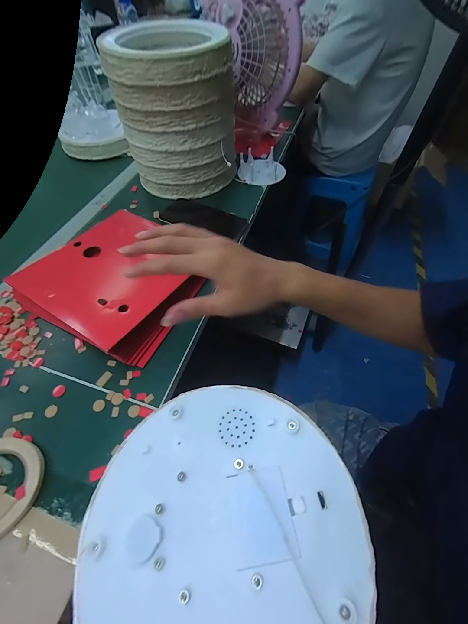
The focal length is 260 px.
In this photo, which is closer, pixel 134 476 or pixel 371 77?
pixel 134 476

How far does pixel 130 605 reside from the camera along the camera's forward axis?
17.7 cm

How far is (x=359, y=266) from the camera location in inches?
62.61

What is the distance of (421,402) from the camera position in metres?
1.043

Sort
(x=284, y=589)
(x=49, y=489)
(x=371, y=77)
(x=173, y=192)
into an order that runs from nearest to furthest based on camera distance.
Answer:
(x=284, y=589) → (x=49, y=489) → (x=173, y=192) → (x=371, y=77)

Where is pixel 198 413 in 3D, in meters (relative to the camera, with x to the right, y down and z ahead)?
(-0.034, 0.098, 0.253)

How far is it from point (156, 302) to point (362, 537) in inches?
11.86

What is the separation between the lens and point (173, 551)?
0.631ft

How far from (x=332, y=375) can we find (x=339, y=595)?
1.006 metres

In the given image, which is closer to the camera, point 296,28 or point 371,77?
point 296,28

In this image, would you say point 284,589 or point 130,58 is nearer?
point 284,589

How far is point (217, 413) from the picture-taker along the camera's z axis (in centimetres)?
25.1

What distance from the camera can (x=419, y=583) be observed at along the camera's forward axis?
0.878 feet

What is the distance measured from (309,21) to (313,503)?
6.838ft

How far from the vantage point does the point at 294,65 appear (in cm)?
57.6

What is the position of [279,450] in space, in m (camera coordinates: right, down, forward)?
(0.038, 0.116, 0.221)

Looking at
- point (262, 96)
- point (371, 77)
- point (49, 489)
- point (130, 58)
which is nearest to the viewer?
point (49, 489)

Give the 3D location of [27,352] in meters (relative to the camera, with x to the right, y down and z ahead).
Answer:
(-0.275, 0.054, 0.352)

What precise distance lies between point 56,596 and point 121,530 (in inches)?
3.69

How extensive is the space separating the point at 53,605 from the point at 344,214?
1297 millimetres

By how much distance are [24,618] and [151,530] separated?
0.134 m

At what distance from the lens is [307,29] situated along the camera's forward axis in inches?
55.66

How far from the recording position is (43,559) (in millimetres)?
233
